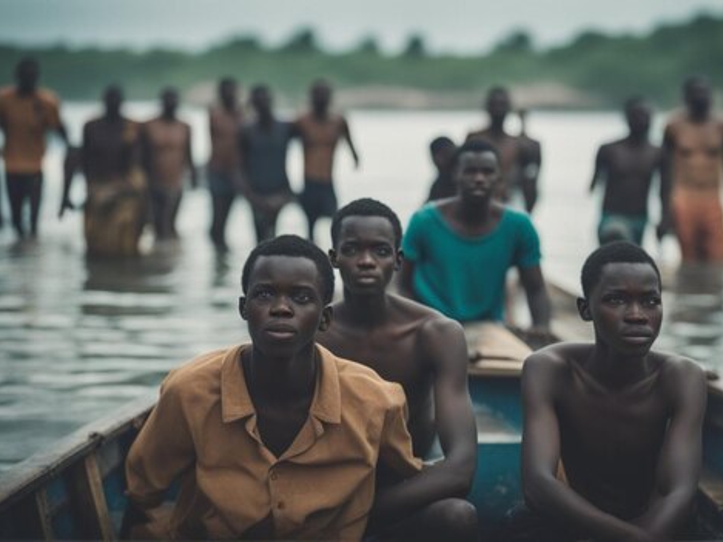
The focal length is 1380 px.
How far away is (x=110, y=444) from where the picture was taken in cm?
489

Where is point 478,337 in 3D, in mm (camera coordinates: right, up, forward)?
(542, -311, 6388)

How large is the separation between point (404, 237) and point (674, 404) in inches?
109

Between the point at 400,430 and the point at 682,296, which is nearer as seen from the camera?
the point at 400,430

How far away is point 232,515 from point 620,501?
51.4 inches

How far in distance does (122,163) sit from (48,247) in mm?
2004

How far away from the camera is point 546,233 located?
19520 mm

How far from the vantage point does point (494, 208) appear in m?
6.73

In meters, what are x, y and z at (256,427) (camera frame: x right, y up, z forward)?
(-0.28, -0.42, 3.71)

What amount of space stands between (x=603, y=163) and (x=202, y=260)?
474 cm

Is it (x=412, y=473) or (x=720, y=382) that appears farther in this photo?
(x=720, y=382)

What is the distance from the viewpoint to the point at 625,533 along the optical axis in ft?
12.5

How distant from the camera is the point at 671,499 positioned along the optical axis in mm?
3923

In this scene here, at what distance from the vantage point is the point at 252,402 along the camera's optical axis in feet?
12.2

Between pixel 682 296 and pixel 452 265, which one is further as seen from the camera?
pixel 682 296

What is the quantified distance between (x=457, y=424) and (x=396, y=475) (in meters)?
0.33

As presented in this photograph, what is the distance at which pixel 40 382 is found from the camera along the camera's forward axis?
8.39 metres

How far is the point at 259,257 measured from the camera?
3.76 meters

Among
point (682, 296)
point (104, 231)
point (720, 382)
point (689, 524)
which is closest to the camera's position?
point (689, 524)

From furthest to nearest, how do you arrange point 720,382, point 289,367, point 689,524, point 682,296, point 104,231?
point 104,231 > point 682,296 > point 720,382 > point 689,524 > point 289,367

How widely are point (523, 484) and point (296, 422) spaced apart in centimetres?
76

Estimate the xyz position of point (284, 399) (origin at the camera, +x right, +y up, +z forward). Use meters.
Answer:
(-0.21, -0.35, 3.78)

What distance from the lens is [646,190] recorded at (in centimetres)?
1159
